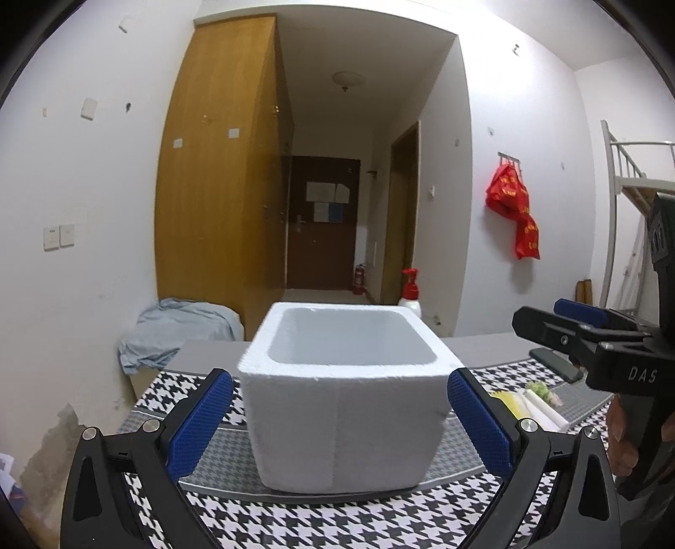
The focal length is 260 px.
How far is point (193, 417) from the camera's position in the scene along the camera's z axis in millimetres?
72

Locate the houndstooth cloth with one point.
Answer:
(295, 524)

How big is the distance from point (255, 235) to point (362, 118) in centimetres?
259.3

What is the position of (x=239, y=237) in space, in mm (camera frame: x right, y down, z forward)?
(-546, -304, 1321)

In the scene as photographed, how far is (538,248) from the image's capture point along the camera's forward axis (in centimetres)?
132.4

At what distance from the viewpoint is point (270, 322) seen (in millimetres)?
268

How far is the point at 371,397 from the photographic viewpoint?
180 mm

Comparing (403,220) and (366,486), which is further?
(403,220)

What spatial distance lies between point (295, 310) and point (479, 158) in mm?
1510

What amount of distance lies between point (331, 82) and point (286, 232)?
2271 mm

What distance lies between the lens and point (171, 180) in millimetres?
1175

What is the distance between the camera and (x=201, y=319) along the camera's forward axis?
3.993ft

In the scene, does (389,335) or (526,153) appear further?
(526,153)

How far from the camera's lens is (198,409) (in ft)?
0.252

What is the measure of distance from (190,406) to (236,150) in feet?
4.841

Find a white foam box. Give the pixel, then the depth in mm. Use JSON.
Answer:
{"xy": [346, 406], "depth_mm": 181}

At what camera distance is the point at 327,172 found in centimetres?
362.1

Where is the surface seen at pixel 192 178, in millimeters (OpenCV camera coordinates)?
(-834, -649, 1193)

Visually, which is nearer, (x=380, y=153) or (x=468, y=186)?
(x=468, y=186)
